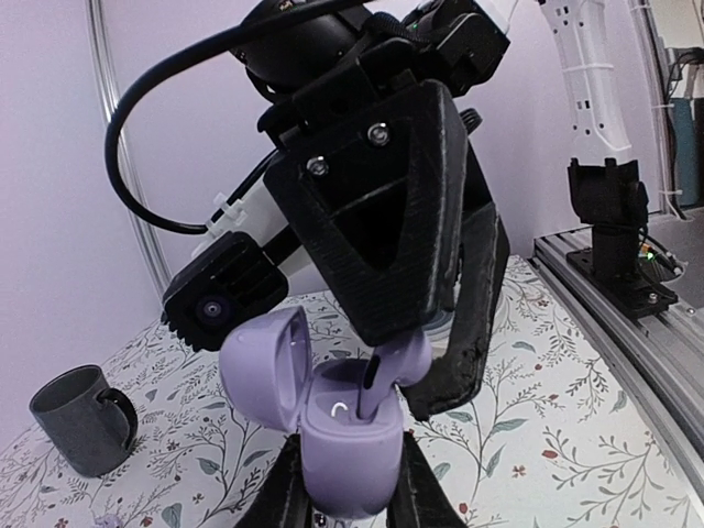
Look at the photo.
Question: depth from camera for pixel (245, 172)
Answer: 0.642 meters

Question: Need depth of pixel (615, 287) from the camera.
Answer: 0.352 meters

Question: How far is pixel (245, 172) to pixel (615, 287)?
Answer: 0.597 meters

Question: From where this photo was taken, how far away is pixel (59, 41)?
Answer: 0.491 meters

